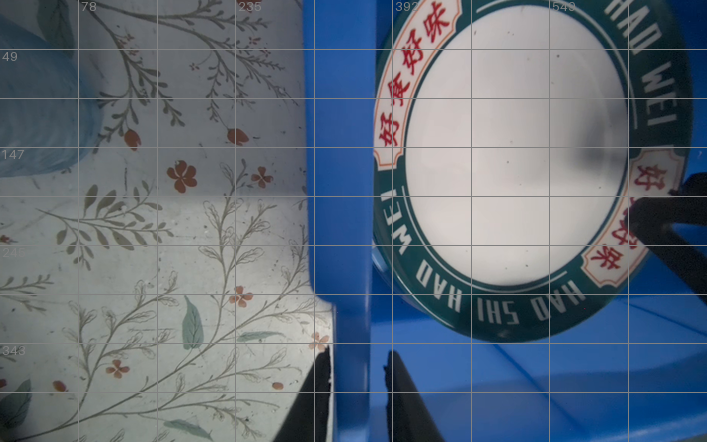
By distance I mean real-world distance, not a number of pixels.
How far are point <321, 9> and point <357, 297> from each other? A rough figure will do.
~8 centimeters
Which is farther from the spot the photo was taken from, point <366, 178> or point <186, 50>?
point <186, 50>
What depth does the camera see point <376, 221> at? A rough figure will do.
~13 centimeters
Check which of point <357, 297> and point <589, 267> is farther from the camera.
point <589, 267>
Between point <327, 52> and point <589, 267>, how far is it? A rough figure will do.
~20 centimeters
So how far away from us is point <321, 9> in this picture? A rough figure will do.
~7 centimeters
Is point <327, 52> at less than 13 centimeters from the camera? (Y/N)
Y
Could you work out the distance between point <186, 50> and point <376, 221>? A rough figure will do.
~14 centimeters
